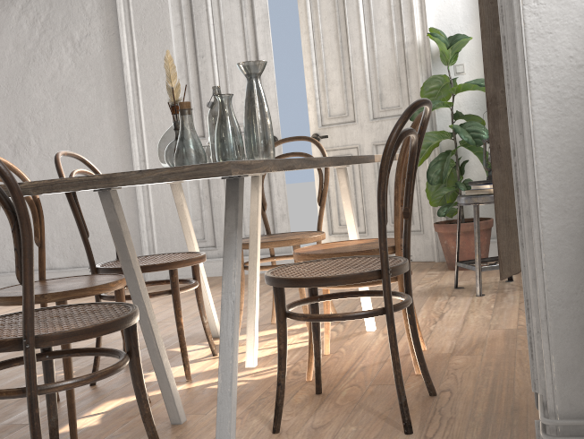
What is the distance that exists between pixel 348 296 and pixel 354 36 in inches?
146

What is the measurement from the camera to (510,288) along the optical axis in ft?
14.1

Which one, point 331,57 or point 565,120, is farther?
point 331,57

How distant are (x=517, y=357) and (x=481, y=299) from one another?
120cm

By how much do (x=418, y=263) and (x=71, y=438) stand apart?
3612 millimetres

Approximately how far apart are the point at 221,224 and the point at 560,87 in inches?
186

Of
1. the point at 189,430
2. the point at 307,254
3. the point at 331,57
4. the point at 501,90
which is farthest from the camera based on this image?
the point at 331,57

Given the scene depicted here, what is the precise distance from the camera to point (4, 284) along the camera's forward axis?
6693 millimetres

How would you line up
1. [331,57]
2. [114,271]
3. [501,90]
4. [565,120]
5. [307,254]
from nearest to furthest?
[565,120] → [501,90] → [307,254] → [114,271] → [331,57]

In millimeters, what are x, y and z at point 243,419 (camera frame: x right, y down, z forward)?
(-148, 616, 2475)

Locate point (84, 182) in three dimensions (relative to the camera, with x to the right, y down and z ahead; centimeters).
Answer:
(-43, -8, 168)

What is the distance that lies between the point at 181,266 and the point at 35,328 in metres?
1.20

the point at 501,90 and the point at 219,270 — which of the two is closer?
the point at 501,90

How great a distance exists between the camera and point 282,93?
47.6 meters

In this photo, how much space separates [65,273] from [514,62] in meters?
5.43

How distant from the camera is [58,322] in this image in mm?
1920

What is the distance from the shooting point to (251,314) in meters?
3.18

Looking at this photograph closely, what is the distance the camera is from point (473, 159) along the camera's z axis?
553cm

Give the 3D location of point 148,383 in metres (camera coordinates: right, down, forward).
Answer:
(-0.54, 0.62, 3.06)

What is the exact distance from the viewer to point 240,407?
8.57 ft

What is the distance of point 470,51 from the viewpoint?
5472mm

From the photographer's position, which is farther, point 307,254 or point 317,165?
point 307,254

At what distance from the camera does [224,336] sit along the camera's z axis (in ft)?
6.42
